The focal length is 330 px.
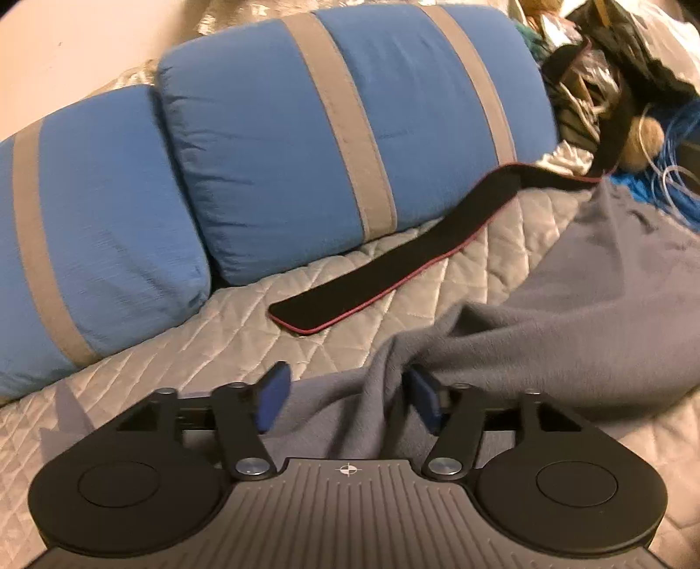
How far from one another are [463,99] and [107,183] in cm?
44.9

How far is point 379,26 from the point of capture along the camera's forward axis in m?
0.318

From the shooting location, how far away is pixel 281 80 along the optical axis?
302mm

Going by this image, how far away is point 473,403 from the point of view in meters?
0.091

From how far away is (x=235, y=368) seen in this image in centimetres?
25.8

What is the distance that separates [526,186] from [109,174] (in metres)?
0.521

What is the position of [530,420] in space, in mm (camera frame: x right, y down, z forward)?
(49, 33, 72)

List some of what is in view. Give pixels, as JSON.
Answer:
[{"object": "grey fleece garment", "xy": [569, 315]}]

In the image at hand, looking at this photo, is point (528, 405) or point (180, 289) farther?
point (180, 289)

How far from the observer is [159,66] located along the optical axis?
27.9 centimetres

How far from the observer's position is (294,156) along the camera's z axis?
0.324m

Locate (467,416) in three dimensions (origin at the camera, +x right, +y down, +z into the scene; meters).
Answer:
(0.033, 0.033, 0.082)

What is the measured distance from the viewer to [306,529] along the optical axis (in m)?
0.042

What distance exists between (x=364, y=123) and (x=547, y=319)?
293 millimetres

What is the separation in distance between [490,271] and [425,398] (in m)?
0.232

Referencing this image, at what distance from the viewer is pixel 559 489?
0.045 metres

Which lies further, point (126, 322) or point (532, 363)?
point (126, 322)

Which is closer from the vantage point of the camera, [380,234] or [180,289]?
[180,289]
